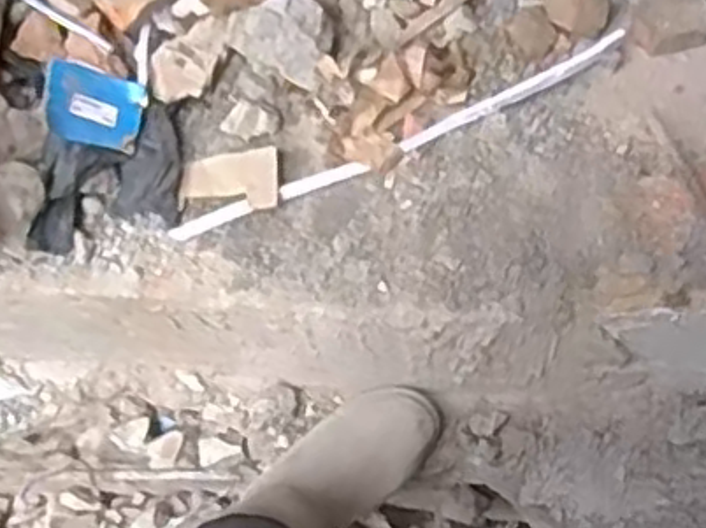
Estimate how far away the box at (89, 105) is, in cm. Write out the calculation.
Endpoints: (44, 94), (143, 120)
Actual size ≈ 9.9 cm
Size in the image = √((143 - 44)² + (120 - 94)²) = 102 px
Focal length ≈ 990 px
Distance = focal length · actual size / size in the image = 990 · 9.9 / 102 = 96.1 cm
